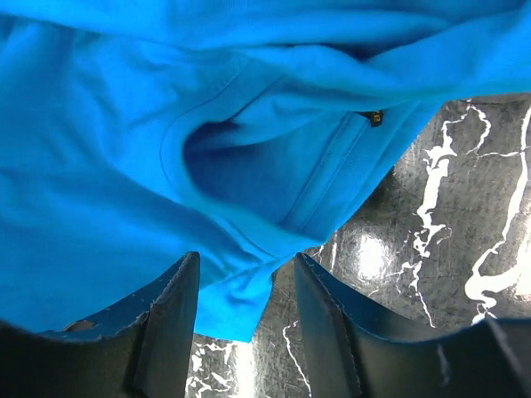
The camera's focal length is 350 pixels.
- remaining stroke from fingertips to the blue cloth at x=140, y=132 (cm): 7.0
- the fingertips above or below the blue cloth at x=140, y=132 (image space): below
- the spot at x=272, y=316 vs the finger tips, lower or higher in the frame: lower
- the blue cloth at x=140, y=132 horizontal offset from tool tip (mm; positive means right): -55
